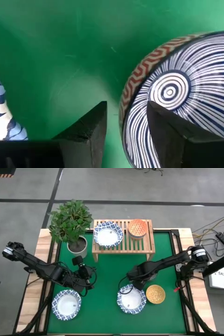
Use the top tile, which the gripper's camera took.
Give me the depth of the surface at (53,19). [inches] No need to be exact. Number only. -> 5
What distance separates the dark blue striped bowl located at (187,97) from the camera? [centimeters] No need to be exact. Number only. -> 12
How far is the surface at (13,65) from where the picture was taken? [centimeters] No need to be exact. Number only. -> 12
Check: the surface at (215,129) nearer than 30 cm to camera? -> Yes
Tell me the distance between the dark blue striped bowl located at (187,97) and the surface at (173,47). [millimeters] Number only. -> 62
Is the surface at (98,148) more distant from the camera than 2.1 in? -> Yes
